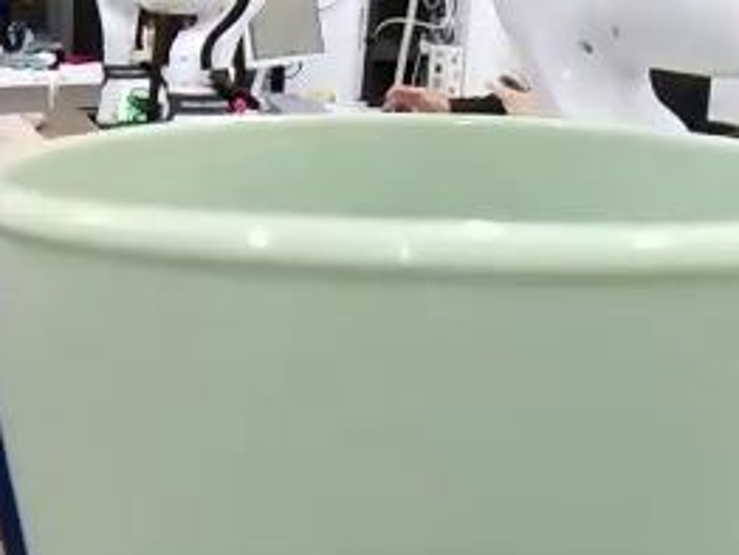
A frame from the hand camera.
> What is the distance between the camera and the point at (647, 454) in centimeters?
6.0
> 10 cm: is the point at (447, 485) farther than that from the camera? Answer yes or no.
No.
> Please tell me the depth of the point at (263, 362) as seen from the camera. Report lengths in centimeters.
5.8
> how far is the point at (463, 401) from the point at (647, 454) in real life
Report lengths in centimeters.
1.2
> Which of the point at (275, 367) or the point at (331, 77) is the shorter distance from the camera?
point at (275, 367)
